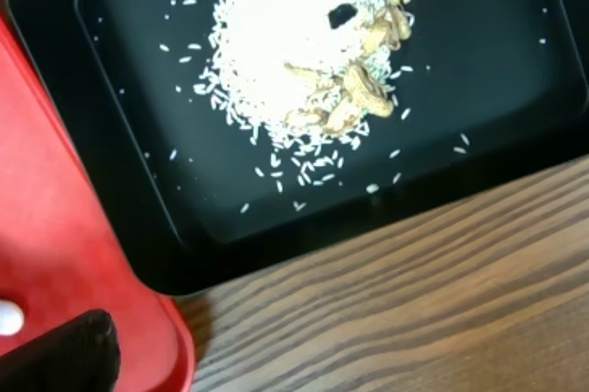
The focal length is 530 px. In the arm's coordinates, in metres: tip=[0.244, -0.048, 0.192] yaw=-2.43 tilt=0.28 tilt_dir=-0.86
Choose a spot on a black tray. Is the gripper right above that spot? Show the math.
Black tray: pixel (539, 99)
Spot straight below the gripper: (369, 155)
Offset right in the picture ≈ 0.092 m
Offset up in the picture ≈ 0.033 m
Picture right, in the arm's axes = (cos(yaw), sin(yaw)) = (cos(-2.43), sin(-2.43)) = (-0.757, -0.653)
Picture up, in the arm's axes = (-sin(yaw), cos(yaw)) = (0.653, -0.757)
Move = offset right × picture right + offset up × picture up = 0.092 × (-0.757, -0.653) + 0.033 × (0.653, -0.757) = (-0.048, -0.085) m
New position = tip + move = (0.244, -0.048) + (-0.048, -0.085) = (0.196, -0.133) m
Length of the move = √((-0.048)² + (-0.085)²) = 0.098 m
Lined up (within 0.02 m)? 0.098 ≥ 0.02, so no
